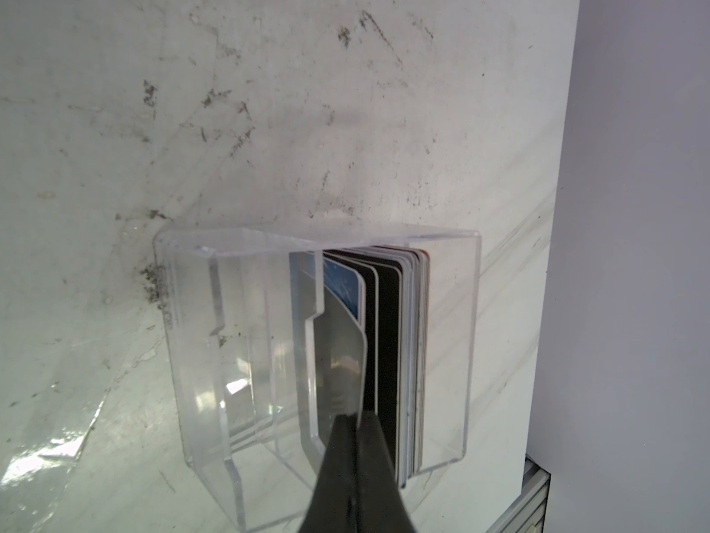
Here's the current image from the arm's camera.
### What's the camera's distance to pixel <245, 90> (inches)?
5.1

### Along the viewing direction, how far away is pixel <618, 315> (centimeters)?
34.3

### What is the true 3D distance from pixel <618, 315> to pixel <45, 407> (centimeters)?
47.5

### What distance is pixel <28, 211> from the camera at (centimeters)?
9.9

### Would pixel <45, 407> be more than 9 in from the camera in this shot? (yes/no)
no

